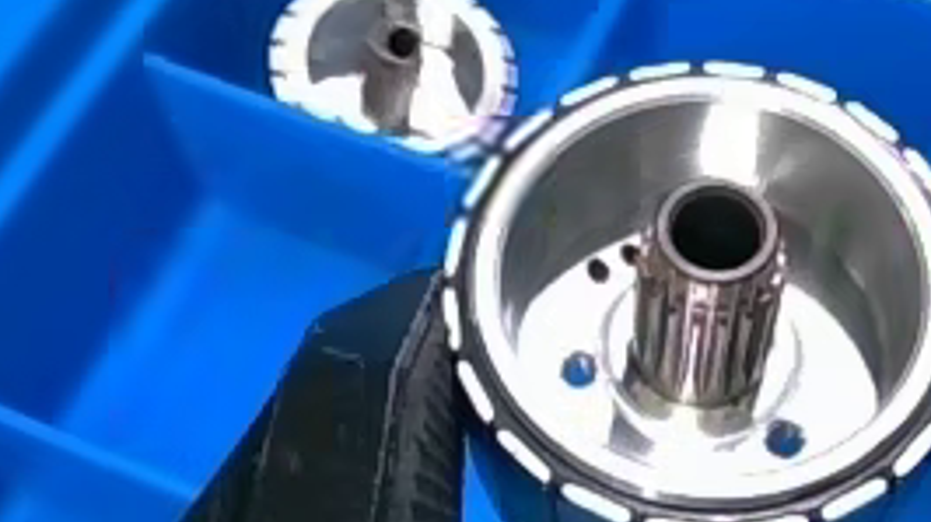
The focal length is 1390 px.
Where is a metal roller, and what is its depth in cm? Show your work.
Location: (715, 331)
Opposite edges: (468, 200), (917, 465)
Size in pixels = √((917 − 468)² + (465 − 200)²) = 521 px
True size ≈ 3.3 cm
Depth = focal length × true size / size in pixels = 1390 × 3.3 / 521 = 8.8 cm
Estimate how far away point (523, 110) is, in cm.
21.6
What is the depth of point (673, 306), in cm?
8.6
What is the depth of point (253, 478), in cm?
7.2
